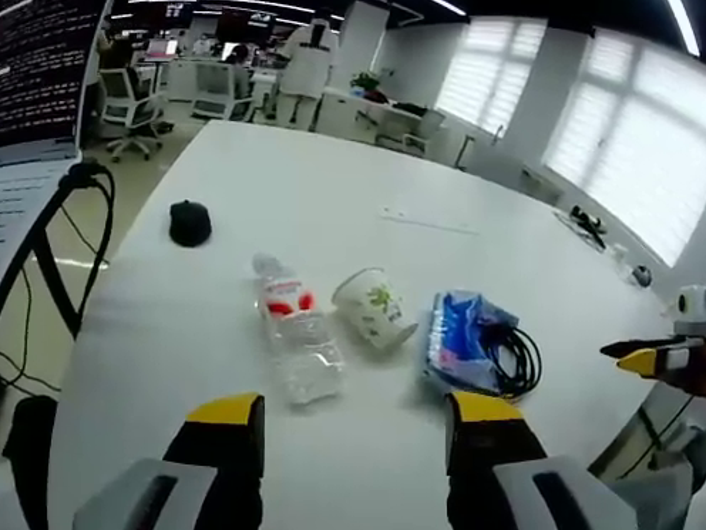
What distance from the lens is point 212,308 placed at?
12.11 inches

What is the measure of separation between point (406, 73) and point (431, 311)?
621.4cm

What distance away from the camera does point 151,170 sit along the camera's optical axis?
2.022 m

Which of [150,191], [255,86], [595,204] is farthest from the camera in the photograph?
[255,86]

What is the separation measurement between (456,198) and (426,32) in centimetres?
580.0

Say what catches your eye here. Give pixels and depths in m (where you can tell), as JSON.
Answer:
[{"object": "blue packet", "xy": [461, 341], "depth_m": 0.338}, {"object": "paper cup", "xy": [373, 309], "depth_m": 0.310}, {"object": "white worktop", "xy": [359, 208], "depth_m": 0.619}, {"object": "water bottle", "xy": [292, 341]}]

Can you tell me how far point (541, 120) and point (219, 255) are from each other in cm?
343.8

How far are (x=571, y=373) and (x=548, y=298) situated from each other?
0.224 m

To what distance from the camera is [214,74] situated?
6.683ft

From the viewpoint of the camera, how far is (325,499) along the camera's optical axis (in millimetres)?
186

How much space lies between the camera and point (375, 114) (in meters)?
3.534

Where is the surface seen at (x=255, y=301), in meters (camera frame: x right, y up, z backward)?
(-0.114, -0.042, -0.338)

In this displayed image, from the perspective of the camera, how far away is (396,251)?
522mm

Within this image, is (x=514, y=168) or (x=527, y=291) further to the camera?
(x=514, y=168)

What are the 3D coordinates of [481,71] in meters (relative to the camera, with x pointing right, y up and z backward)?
(1.836, 2.754, -3.368)

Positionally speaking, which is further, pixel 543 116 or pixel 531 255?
pixel 543 116

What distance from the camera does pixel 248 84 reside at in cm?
237.9

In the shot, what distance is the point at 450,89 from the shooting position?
13.284ft
